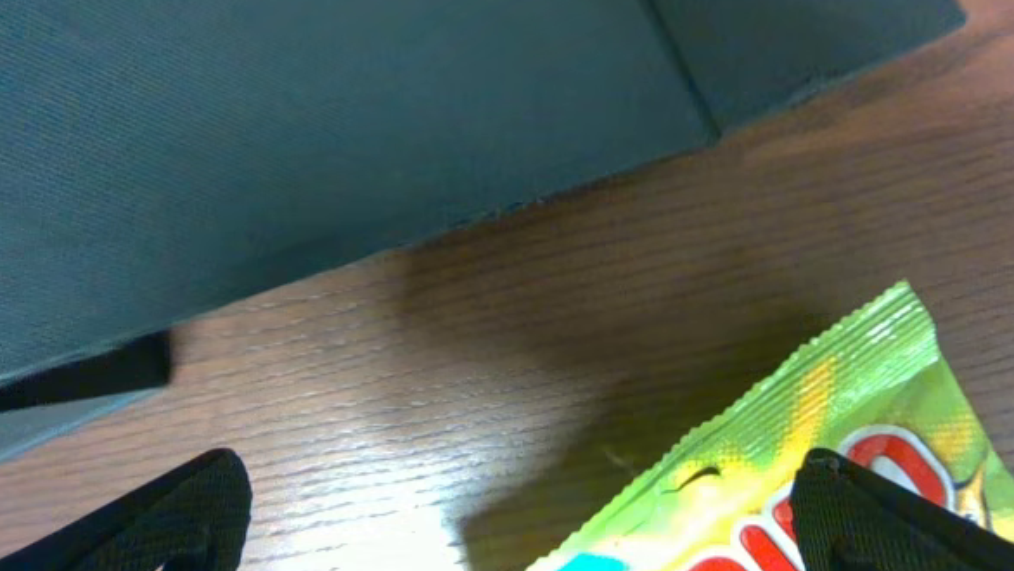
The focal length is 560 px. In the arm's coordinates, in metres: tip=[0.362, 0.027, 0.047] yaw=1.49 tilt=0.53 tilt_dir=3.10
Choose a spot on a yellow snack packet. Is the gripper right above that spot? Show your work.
Yellow snack packet: pixel (862, 398)
Spot straight below the gripper: (523, 440)
Error right in the picture ≈ 0.081 m
Error up in the picture ≈ 0.014 m
Picture right, in the arm's axes = (cos(yaw), sin(yaw)) = (cos(1.49), sin(1.49)) = (0.081, 0.997)
Picture up, in the arm's axes = (-sin(yaw), cos(yaw)) = (-0.997, 0.081)
Move = error right × picture right + error up × picture up = 0.081 × (0.081, 0.997) + 0.014 × (-0.997, 0.081) = (-0.007, 0.082) m
Target = tip + move = (0.362, 0.027) + (-0.007, 0.082) = (0.355, 0.109) m
Distance to move = √((-0.007)² + 0.082²) = 0.082 m
Lined up (within 0.02 m)? 0.082 ≥ 0.02, so no
